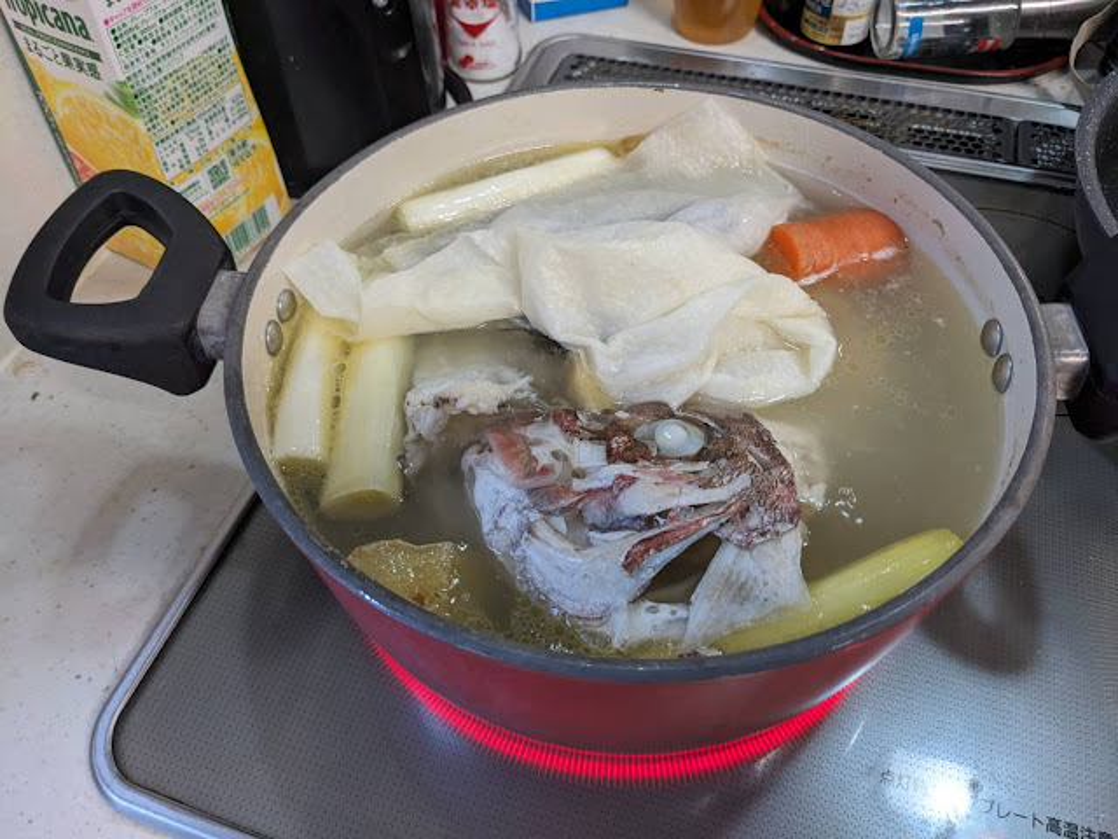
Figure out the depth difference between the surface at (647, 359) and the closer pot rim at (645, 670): Roughly 13cm.
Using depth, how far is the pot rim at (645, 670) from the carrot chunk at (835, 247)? Roughly 23cm.
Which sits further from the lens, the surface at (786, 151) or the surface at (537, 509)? The surface at (786, 151).
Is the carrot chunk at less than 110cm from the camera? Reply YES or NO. YES.
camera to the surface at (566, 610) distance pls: Roughly 40cm.
